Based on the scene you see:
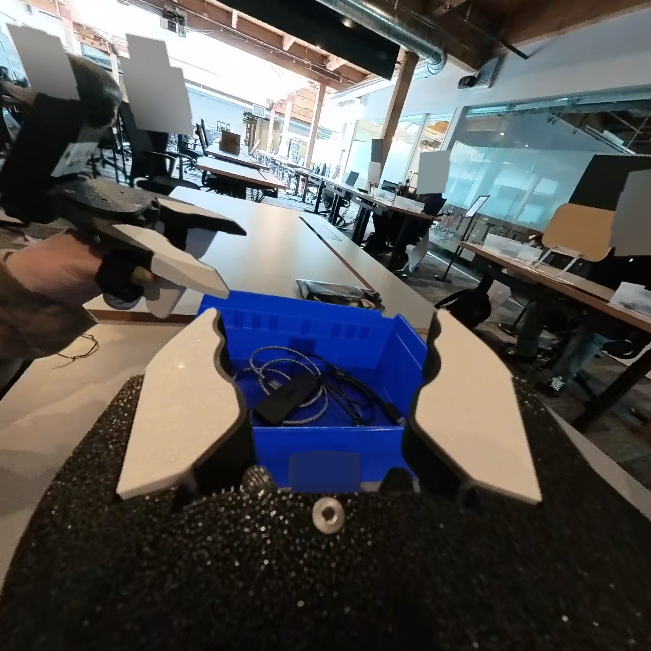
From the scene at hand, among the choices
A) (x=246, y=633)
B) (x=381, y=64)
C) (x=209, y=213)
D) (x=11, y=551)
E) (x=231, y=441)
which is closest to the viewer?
(x=246, y=633)

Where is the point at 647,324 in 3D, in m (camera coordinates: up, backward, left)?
(0.005, -1.121, -1.322)

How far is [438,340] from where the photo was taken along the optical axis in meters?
0.101

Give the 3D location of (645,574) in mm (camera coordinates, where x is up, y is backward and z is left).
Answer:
(-43, -47, -55)

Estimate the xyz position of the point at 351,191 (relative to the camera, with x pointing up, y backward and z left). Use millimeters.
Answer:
(1810, -3677, -354)

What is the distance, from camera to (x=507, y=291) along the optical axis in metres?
2.244

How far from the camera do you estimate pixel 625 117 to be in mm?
3027

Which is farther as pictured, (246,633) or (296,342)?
(296,342)

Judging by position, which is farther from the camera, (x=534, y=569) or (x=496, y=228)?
(x=496, y=228)

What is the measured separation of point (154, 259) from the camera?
0.193 meters

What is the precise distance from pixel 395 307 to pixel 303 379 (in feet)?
1.340

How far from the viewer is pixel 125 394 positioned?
0.255 feet

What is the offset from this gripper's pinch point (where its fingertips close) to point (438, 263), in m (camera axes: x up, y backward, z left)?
(1.088, -4.700, -2.011)

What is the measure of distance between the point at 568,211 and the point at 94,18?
285.30 inches

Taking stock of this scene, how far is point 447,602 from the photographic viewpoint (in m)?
0.040

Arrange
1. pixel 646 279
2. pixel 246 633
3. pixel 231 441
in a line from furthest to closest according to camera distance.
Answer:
1. pixel 646 279
2. pixel 231 441
3. pixel 246 633

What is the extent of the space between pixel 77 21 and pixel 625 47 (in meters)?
7.525

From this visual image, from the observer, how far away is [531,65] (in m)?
3.749

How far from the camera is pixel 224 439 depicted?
2.63 inches

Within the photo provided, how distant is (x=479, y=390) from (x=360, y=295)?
58.9 centimetres

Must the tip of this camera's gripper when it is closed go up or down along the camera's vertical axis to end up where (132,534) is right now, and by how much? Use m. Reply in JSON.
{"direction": "down", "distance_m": 0.048}

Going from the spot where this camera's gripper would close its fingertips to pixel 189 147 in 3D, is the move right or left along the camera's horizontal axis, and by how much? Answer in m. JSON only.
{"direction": "left", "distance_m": 2.222}

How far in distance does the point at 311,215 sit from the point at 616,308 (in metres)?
1.518

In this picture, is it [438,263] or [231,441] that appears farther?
[438,263]

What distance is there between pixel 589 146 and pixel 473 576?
4967mm

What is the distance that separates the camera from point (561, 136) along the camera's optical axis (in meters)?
3.506

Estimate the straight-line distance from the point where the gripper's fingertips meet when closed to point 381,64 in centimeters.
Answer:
584.5
